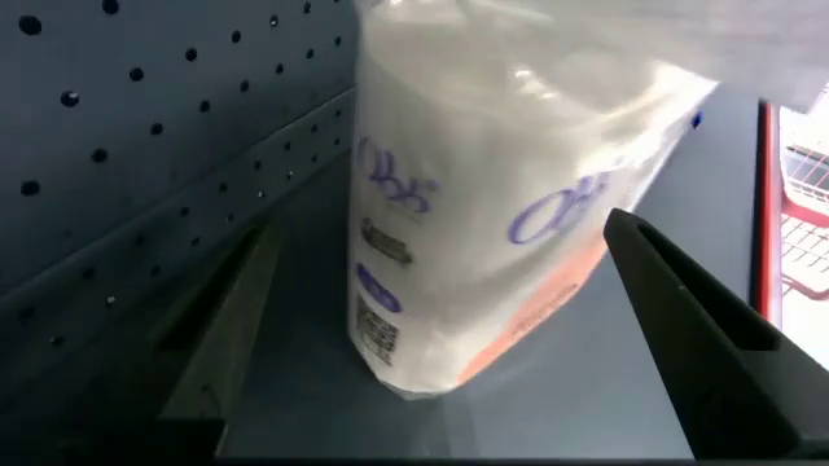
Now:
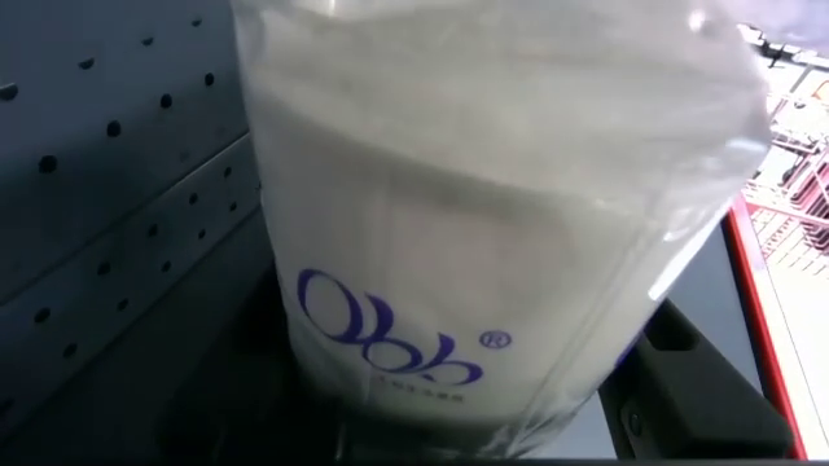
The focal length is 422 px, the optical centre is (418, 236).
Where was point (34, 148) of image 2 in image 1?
[199, 93]
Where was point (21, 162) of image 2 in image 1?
[190, 102]
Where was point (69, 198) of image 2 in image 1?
[211, 131]
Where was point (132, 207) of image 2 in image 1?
[247, 145]
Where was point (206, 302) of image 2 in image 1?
[288, 226]
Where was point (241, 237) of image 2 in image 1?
[317, 183]
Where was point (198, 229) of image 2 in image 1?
[287, 171]
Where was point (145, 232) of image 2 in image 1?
[252, 165]
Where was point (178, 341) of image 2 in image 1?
[266, 249]
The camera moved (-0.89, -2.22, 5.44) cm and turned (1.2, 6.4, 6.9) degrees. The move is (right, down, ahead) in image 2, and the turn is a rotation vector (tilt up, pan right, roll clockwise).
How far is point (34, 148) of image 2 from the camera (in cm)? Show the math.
In image 1: (199, 93)
Lens distortion: too large to triangulate
Estimated depth: about 14.0 cm
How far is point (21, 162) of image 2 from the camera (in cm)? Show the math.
In image 1: (190, 102)
Lens distortion: too large to triangulate
Estimated depth: about 13.9 cm
